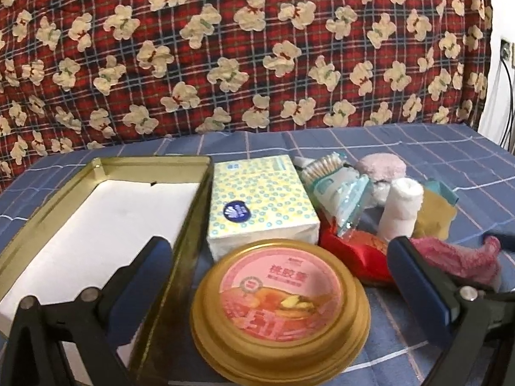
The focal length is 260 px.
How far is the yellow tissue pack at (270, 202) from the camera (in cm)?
23.6
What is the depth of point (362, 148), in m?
0.469
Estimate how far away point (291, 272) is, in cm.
16.0
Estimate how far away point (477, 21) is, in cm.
46.6
